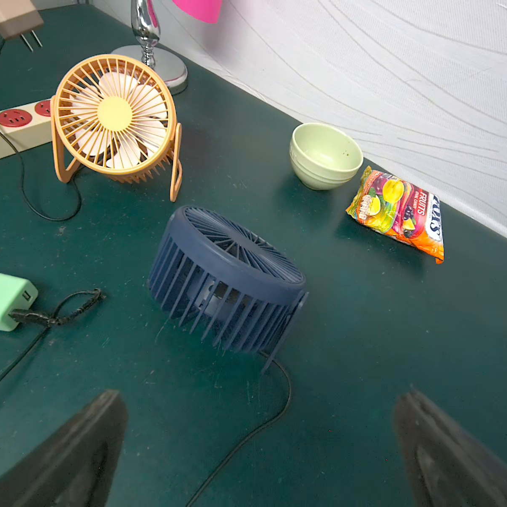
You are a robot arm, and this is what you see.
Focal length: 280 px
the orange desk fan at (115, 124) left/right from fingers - 6.8in left.
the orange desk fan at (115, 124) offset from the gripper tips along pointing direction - 12.0in.
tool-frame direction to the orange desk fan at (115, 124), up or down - Up.
